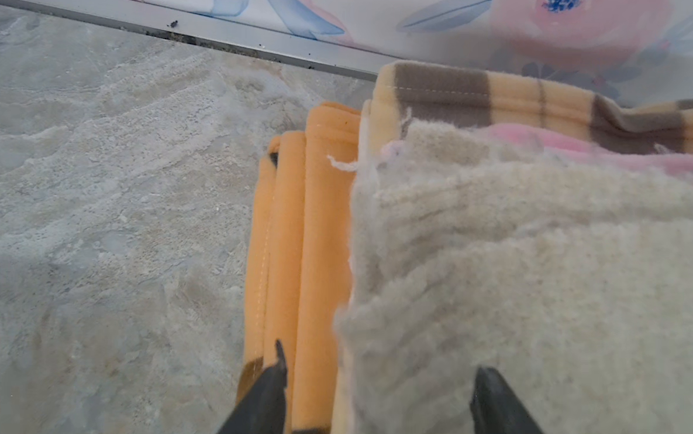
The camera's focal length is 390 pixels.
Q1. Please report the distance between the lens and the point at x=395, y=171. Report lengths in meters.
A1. 0.126

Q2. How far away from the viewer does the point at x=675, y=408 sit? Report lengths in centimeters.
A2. 11.5

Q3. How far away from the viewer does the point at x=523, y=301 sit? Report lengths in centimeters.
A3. 11.4

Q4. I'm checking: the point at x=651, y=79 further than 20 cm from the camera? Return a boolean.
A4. True

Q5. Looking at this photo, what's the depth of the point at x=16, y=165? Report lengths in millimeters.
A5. 303

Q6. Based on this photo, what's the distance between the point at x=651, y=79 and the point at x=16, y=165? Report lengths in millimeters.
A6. 540

